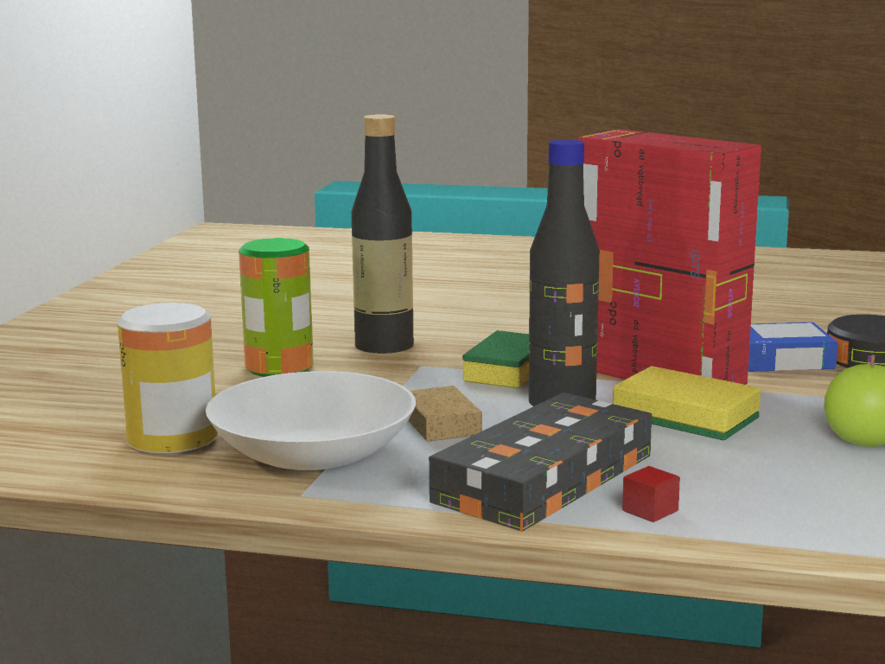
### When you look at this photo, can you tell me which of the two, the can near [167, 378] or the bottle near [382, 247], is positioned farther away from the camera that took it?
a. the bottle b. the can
a.

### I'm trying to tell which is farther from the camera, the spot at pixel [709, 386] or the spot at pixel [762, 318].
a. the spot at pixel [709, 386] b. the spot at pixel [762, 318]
b.

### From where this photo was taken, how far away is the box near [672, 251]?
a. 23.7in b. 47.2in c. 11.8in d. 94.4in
b.

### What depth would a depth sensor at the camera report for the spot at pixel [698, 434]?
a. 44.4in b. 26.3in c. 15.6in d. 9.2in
a.

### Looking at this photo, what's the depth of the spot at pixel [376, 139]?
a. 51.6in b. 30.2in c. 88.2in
a.

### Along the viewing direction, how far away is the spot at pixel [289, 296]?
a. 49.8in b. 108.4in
a.

